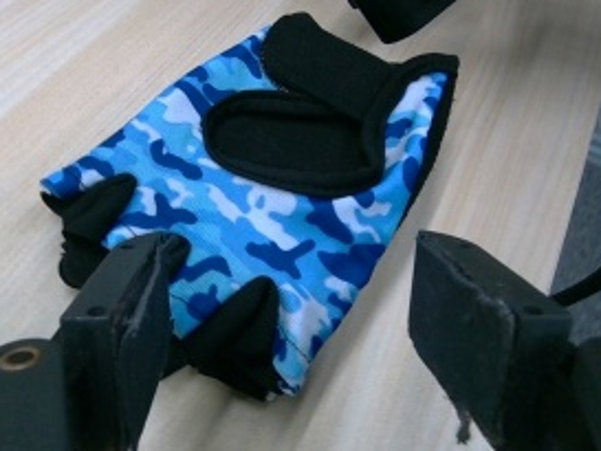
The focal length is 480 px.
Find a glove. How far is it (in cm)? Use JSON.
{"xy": [271, 161], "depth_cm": 14.6}
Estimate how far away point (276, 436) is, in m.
0.12
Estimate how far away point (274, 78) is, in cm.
15.5
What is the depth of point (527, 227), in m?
0.16
